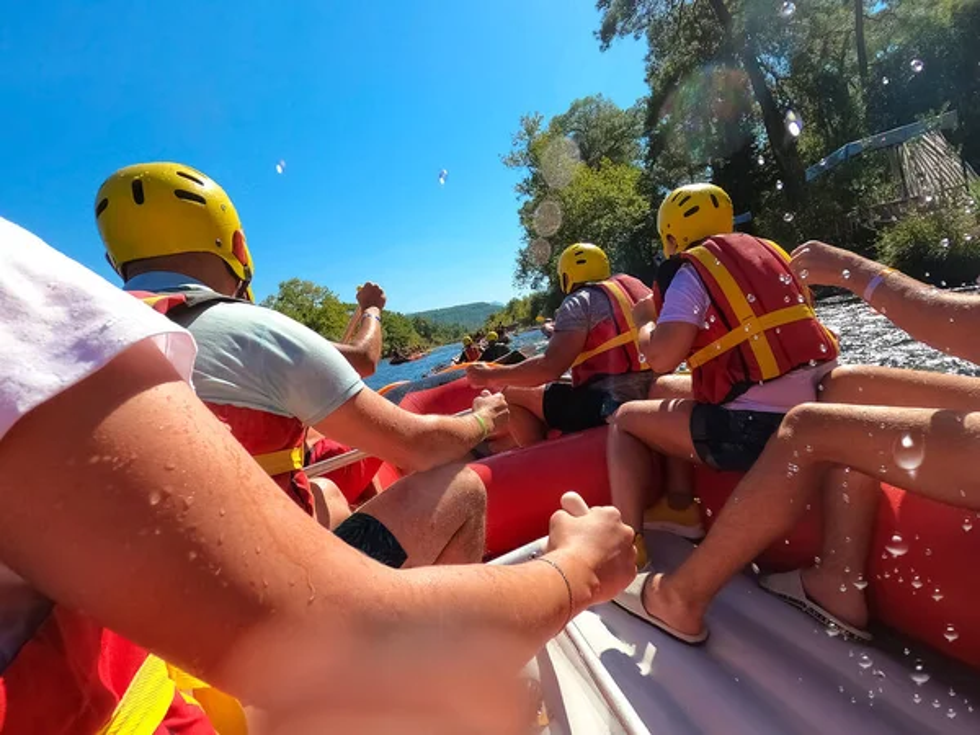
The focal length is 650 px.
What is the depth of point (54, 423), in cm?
39.9
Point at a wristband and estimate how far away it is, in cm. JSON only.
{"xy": [567, 587], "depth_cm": 58.0}
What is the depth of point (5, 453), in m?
0.393
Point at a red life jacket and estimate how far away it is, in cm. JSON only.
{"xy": [250, 422], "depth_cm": 100.3}
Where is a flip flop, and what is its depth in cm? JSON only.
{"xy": [804, 603], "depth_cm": 108.2}
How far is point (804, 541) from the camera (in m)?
1.110
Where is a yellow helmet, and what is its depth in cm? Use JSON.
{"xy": [169, 218], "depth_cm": 108.8}
